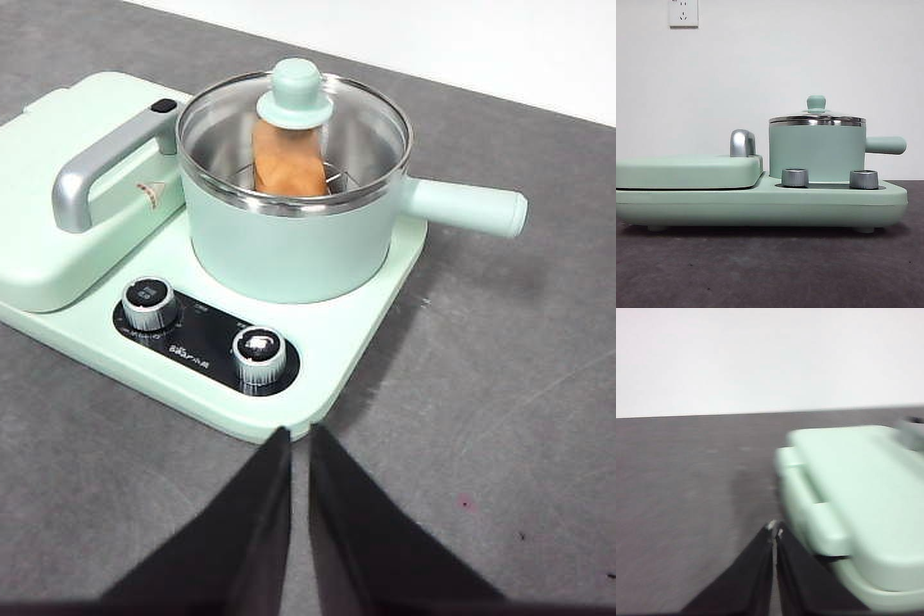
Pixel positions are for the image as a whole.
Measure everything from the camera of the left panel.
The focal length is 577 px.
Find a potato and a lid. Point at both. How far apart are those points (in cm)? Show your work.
Potato: at (288, 162), depth ≈ 38.2 cm
Lid: at (298, 118), depth ≈ 36.6 cm
Difference in the image plane ≈ 2.5 cm
Depth difference = 38.2 − 36.6 = 1.6 cm
Straight-line distance = √(difference in the image plane² + depth difference²) = √(2.5² + 1.6²) = 3.0 cm
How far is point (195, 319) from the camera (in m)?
0.39
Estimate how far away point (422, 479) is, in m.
0.38
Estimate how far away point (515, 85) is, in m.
0.71
